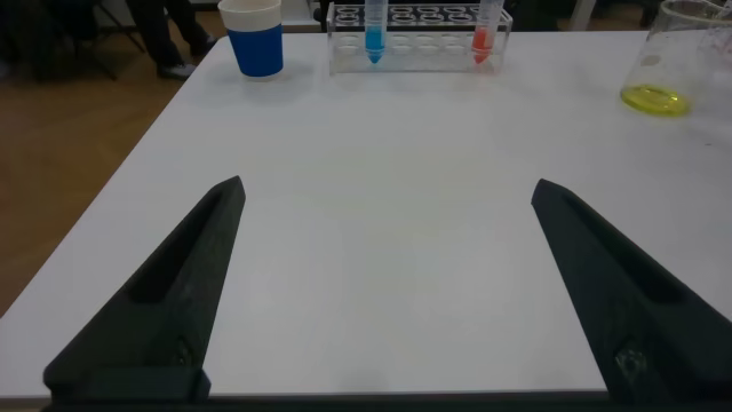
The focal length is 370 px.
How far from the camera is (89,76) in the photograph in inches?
85.34

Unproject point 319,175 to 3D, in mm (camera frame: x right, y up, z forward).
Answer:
(-38, 28, 353)

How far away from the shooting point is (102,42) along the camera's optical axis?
8.339 ft

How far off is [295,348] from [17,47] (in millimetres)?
2685

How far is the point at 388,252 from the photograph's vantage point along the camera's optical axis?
11.24 inches

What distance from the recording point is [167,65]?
6.773 ft

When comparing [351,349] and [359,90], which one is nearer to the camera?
[351,349]

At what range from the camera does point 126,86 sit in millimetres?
2067

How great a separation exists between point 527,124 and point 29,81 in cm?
278.0

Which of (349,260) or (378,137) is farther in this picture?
(378,137)

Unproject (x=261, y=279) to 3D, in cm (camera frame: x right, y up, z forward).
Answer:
(-7.1, -5.4, 26.8)

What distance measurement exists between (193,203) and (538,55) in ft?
1.72

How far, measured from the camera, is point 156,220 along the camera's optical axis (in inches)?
12.31

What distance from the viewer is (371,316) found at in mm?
246

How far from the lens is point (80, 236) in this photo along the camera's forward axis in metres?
0.30

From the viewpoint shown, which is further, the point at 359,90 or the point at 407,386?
the point at 359,90

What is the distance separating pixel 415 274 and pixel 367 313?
0.05 metres

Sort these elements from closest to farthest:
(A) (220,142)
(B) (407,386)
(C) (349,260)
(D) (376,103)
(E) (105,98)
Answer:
1. (B) (407,386)
2. (C) (349,260)
3. (A) (220,142)
4. (D) (376,103)
5. (E) (105,98)

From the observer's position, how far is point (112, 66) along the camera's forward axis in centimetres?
225.8

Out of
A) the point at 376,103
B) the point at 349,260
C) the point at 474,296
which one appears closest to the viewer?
the point at 474,296

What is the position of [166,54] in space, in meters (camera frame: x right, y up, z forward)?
(-1.067, 0.831, 2.027)

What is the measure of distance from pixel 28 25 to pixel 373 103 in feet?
7.79

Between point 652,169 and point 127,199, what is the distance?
1.627 ft
